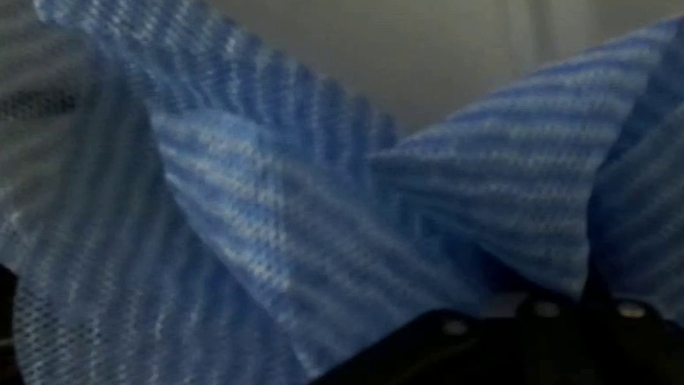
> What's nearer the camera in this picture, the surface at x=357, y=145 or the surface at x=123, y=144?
Looks like the surface at x=357, y=145.
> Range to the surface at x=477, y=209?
It's 132 mm away.
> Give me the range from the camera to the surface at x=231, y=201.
Approximately 143 mm.
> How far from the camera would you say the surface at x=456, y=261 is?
Somewhere near 140 mm.
